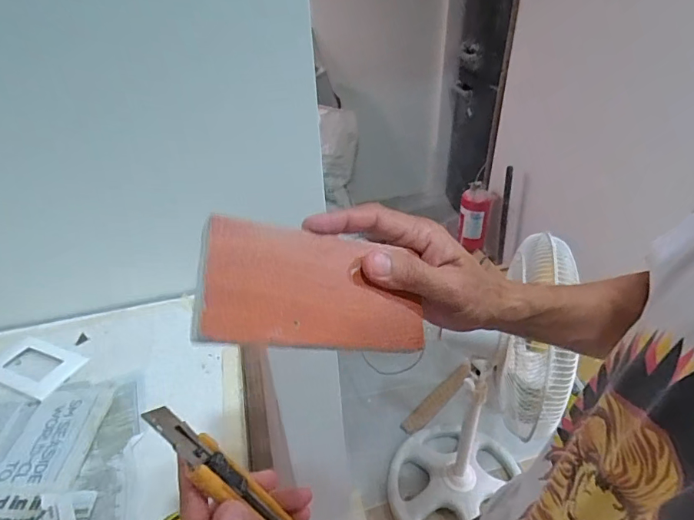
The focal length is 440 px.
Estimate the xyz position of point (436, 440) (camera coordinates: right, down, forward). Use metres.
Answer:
(0.296, 0.594, 1.454)

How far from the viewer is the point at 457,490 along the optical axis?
1290 millimetres

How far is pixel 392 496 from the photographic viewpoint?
4.468 ft

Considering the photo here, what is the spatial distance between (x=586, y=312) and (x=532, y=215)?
2.082 metres

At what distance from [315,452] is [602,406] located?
1.240 metres

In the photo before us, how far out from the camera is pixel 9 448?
1.637ft

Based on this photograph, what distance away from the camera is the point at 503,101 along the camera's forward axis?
7.229 ft

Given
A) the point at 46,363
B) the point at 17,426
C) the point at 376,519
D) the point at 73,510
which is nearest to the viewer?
the point at 73,510

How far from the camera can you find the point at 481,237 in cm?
226.1

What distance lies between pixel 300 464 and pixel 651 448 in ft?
4.225

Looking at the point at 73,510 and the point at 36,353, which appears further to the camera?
the point at 36,353

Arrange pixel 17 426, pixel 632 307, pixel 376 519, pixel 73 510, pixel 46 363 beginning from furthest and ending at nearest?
pixel 376 519 > pixel 46 363 > pixel 17 426 > pixel 73 510 > pixel 632 307

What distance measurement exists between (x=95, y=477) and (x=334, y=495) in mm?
1025

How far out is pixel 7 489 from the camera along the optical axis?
1.508 feet

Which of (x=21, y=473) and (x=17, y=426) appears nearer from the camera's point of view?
(x=21, y=473)

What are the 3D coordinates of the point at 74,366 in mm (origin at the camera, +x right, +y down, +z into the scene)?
(-350, 137, 582)

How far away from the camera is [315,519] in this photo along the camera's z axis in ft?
4.251

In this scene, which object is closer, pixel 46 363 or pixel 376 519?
pixel 46 363

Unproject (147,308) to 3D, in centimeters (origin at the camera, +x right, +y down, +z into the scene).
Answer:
(-30.1, 7.3, 67.9)

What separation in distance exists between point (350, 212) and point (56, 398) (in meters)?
0.494

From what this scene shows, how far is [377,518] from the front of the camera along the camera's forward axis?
1.335m

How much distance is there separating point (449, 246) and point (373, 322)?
73 mm

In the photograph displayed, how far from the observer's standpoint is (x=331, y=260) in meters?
0.259
